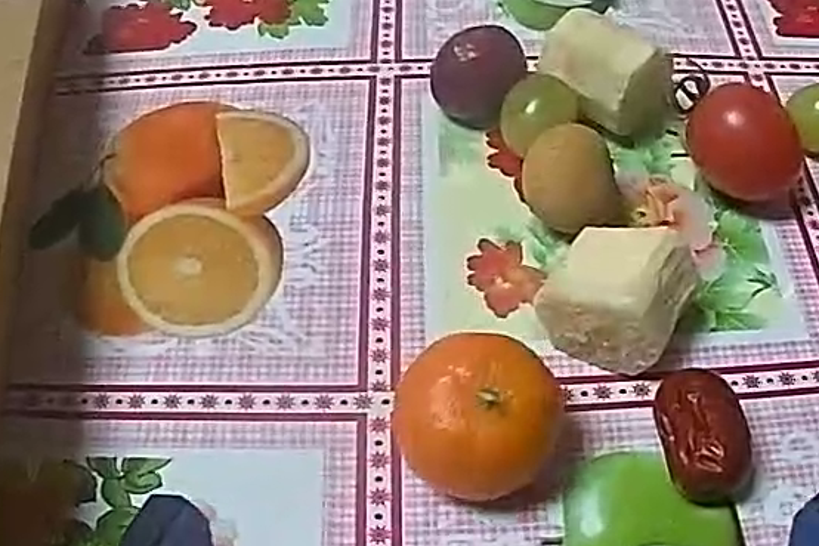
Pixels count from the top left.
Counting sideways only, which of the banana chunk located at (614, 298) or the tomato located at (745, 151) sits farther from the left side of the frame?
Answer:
The tomato.
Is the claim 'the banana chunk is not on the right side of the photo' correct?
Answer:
No.
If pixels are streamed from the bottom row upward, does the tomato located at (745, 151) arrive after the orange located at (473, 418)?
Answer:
Yes.
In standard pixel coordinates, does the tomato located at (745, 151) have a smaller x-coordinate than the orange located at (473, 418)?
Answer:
No.
